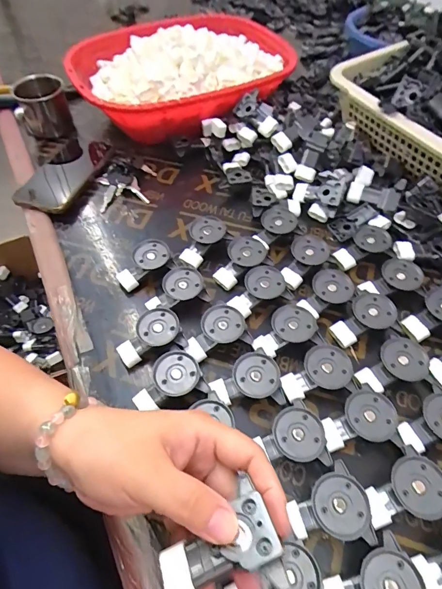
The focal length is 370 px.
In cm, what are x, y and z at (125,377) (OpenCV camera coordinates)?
(-9.8, 8.5, 37.4)

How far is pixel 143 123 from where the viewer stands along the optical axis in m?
0.52

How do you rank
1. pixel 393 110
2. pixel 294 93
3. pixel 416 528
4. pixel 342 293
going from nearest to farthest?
pixel 416 528
pixel 342 293
pixel 393 110
pixel 294 93

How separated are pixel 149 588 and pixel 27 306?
626 mm

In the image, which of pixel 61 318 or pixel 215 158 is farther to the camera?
pixel 215 158

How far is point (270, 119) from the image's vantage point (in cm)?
52.0

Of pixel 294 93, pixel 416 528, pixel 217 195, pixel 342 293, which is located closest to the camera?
pixel 416 528

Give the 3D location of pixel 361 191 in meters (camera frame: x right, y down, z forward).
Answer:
(0.185, -0.135, 0.481)

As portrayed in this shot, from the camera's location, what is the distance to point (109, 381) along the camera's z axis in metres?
0.37

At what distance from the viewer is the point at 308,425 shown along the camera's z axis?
0.32 meters

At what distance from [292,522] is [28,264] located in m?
0.70

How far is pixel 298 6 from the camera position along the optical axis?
0.90m

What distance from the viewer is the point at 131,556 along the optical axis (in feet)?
0.92

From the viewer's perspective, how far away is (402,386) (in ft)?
1.18

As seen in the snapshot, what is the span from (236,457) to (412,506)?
163mm

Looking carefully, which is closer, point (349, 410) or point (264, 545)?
point (264, 545)

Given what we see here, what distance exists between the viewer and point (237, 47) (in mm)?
615

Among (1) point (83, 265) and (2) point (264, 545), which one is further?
(1) point (83, 265)

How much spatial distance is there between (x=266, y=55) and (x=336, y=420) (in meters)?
0.58

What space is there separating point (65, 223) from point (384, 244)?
40.9 cm

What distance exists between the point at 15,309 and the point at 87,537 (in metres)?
0.52

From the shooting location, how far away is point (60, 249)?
1.518 feet

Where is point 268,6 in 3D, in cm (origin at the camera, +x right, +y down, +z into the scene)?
(11.4, -69.0, 87.5)
